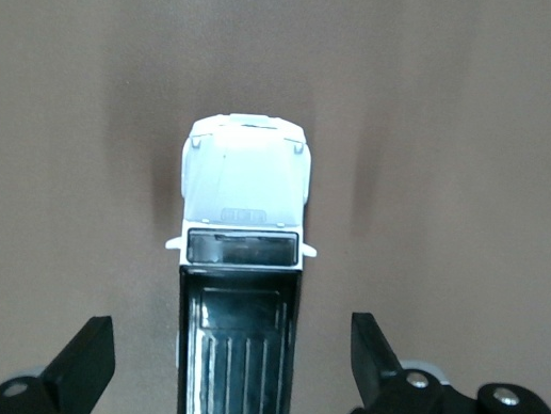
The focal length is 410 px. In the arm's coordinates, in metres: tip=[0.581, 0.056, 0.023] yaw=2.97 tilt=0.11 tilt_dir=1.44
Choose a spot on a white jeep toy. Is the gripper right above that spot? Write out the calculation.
White jeep toy: at (241, 261)
Going straight down, the gripper lands at: (234, 325)
Error right in the picture: about 0.004 m
Error up in the picture: about 0.033 m
Picture right, in the arm's axes = (cos(yaw), sin(yaw)) = (cos(2.97), sin(2.97)) = (-0.985, 0.171)
Picture up, in the arm's axes = (-sin(yaw), cos(yaw)) = (-0.171, -0.985)
Move = error right * picture right + error up * picture up = 0.004 * (-0.985, 0.171) + 0.033 * (-0.171, -0.985) = (-0.010, -0.032) m
New position = tip + move = (0.581, 0.056) + (-0.010, -0.032) = (0.571, 0.024) m
Length of the move = sqrt((-0.010)^2 + (-0.032)^2) = 0.034 m
Lined up (within 0.02 m)? 0.034 >= 0.02, so no
